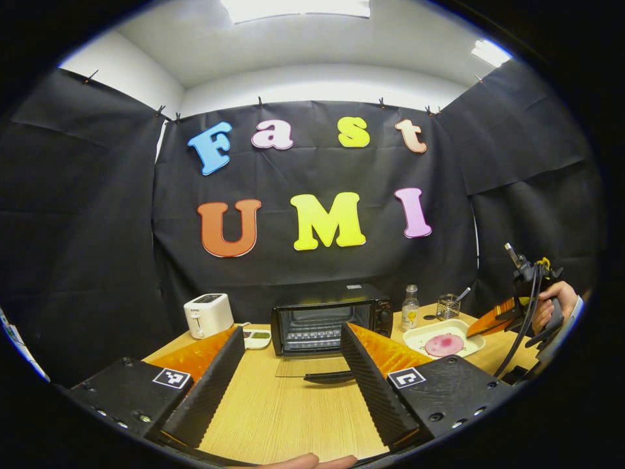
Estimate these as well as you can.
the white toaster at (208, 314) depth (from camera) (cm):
58
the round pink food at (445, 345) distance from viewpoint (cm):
41
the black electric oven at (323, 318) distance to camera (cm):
69
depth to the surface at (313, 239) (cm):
93
